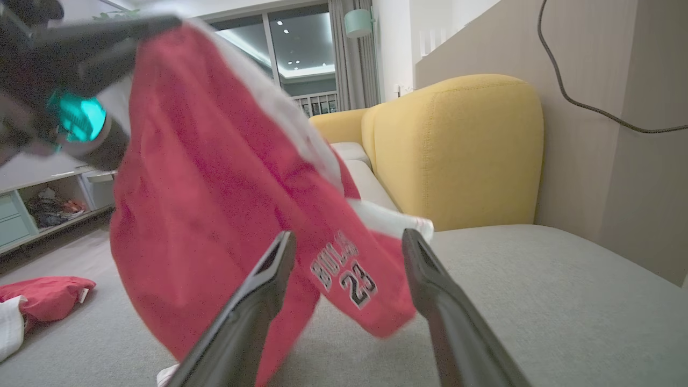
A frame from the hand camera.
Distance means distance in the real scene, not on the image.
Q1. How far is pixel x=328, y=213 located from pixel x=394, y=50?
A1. 268.1 cm

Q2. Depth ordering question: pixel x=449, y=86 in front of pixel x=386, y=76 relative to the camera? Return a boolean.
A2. true

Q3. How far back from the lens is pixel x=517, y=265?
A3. 39.7 cm

